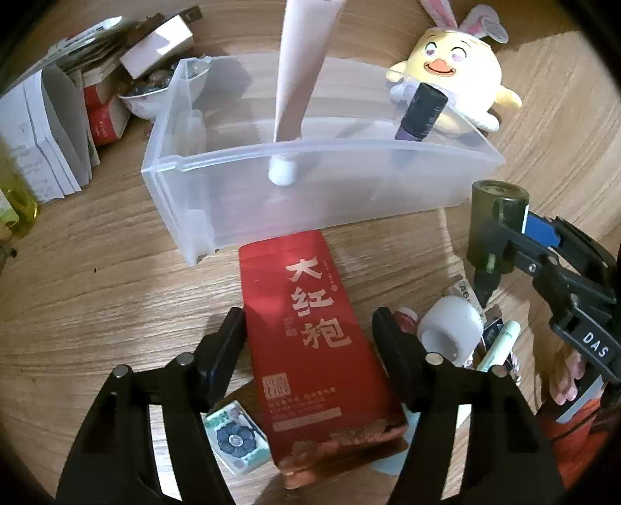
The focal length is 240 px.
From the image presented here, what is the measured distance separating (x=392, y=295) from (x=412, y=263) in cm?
3.3

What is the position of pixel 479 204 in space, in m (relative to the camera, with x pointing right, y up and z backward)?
(0.099, 0.027, -0.112)

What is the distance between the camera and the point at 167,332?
4.39 inches

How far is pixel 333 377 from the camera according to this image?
91 millimetres

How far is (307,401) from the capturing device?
8.3 centimetres

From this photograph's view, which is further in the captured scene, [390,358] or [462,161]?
[462,161]

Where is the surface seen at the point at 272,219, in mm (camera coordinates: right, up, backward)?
(-21, 18, -133)

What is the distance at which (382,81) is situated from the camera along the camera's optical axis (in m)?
0.216

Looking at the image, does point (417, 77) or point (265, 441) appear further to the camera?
point (417, 77)

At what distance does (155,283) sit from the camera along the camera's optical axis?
0.123 metres

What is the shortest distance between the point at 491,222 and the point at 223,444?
0.594 feet

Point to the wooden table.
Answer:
(97, 295)

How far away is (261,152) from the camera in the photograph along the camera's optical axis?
8.4 centimetres

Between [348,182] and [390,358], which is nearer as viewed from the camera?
[390,358]

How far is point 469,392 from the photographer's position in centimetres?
5.8

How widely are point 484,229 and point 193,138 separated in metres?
0.219

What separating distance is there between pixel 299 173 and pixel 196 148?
11.9cm

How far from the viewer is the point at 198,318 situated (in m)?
0.120
